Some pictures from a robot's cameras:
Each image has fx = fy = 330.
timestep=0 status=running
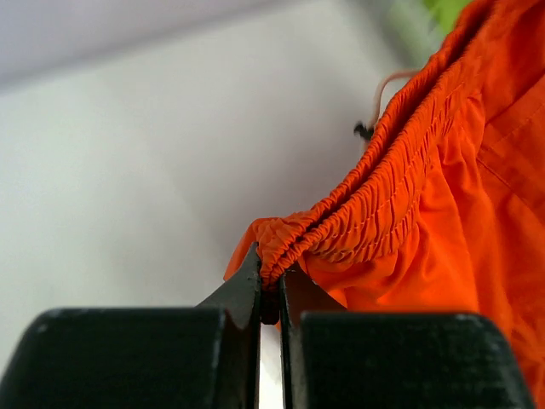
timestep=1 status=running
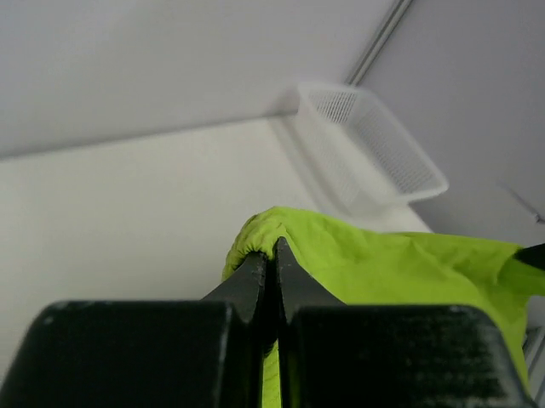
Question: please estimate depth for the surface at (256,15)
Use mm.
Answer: 557

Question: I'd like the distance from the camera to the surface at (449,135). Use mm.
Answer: 761

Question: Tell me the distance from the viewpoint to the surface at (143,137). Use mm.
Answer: 615

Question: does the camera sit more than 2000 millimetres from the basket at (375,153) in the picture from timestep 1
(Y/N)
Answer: N

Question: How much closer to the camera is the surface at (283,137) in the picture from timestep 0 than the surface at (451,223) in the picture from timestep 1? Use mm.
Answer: 231

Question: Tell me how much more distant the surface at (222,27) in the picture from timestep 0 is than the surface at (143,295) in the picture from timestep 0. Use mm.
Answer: 185

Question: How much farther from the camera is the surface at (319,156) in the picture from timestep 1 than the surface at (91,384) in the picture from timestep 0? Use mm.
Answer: 708

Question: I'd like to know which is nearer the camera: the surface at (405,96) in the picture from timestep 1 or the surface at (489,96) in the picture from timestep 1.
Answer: surface at (489,96) in the picture from timestep 1

